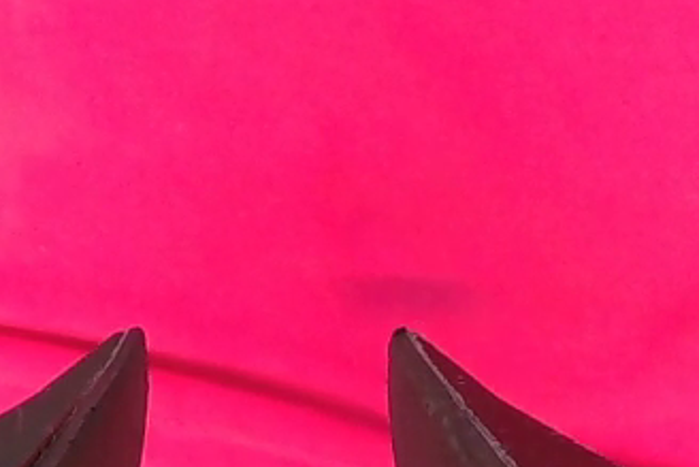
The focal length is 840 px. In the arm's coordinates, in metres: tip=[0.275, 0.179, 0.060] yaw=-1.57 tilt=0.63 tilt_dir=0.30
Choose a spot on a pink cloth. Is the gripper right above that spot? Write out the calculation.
Pink cloth: at (267, 47)
Going straight down, the gripper lands at: (310, 272)
Gap right in the image: about -0.009 m
Gap up in the image: about 0.050 m
Image right, in the arm's axes = (cos(yaw), sin(yaw)) = (cos(-1.57), sin(-1.57)) = (0.001, -1.000)
Image up, in the arm's axes = (-sin(yaw), cos(yaw)) = (1.000, 0.001)
Move = gap right * image right + gap up * image up = -0.009 * (0.001, -1.000) + 0.050 * (1.000, 0.001) = (0.050, 0.009) m
Goal = tip + move = (0.275, 0.179) + (0.050, 0.009) = (0.325, 0.188) m
Distance to move = sqrt(0.050^2 + 0.009^2) = 0.051 m
Lined up (within 0.02 m)? 0.051 >= 0.02, so no
